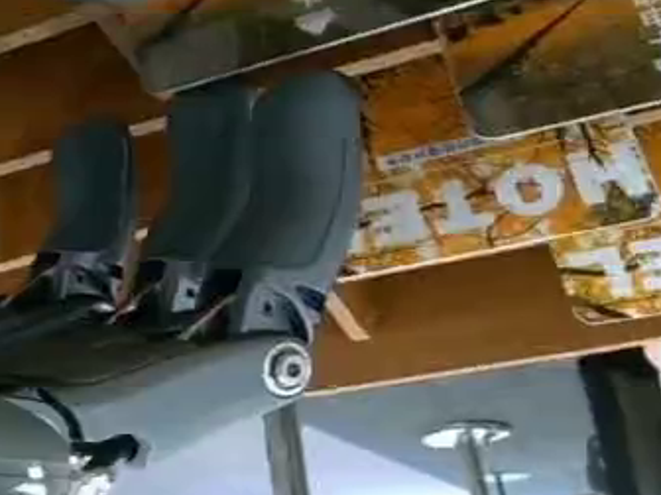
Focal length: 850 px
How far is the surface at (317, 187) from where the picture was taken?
13.1 cm
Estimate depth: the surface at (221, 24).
15.0 cm
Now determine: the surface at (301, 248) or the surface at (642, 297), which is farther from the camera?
the surface at (642, 297)
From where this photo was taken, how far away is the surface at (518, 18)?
16.6 cm
